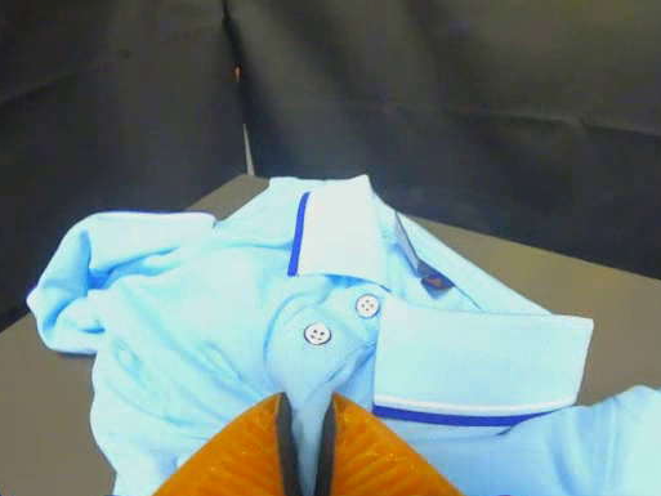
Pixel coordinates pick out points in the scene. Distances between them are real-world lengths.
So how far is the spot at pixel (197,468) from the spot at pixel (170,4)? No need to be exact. Just about 29 in.
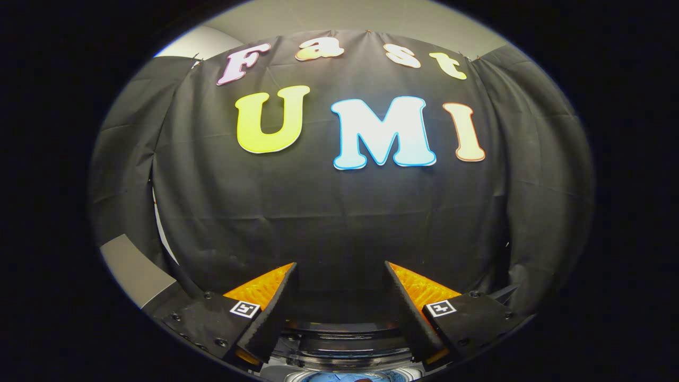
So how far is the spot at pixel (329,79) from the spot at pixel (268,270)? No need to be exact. Just about 37 in.
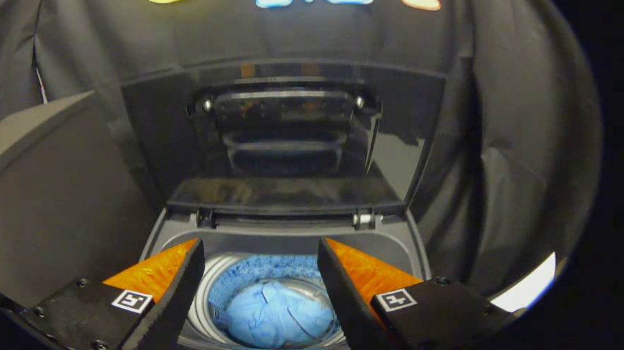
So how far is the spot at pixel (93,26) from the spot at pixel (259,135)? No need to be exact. Just about 33 in.
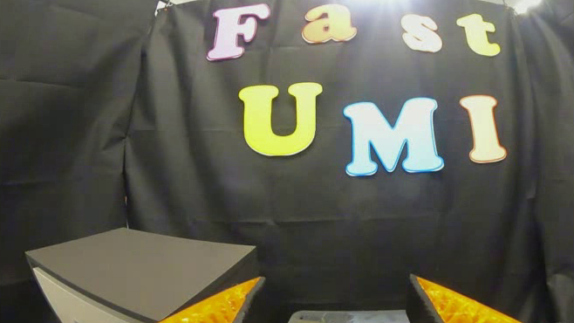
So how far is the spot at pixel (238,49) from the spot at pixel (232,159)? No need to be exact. Just about 21 in.
